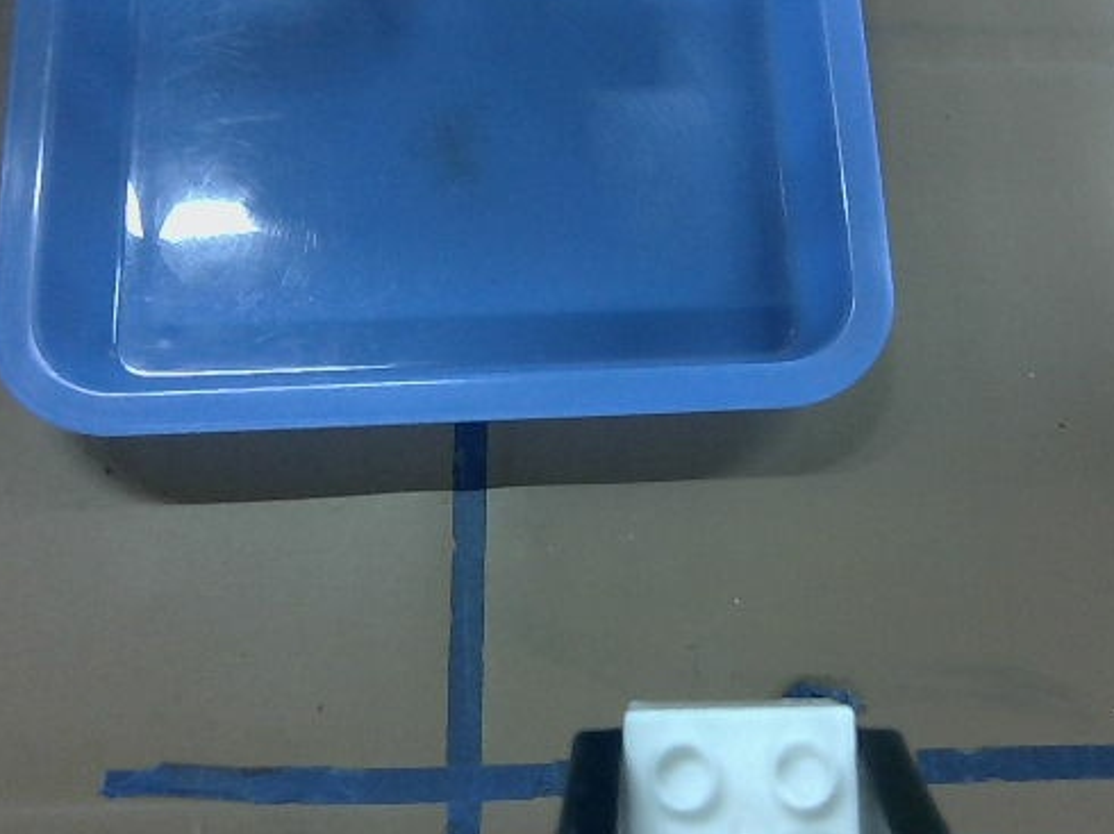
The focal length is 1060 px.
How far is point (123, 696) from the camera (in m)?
0.305
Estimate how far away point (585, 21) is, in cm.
36.9
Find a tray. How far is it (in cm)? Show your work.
Location: (849, 214)
Edges: (1, 179), (880, 179)
Apparent size = 880 - 1 = 879 px
True size ≈ 26.1 cm
Depth = focal length * true size / apparent size = 1060 * 26.1 / 879 = 31.5 cm
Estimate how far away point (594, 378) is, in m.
0.307
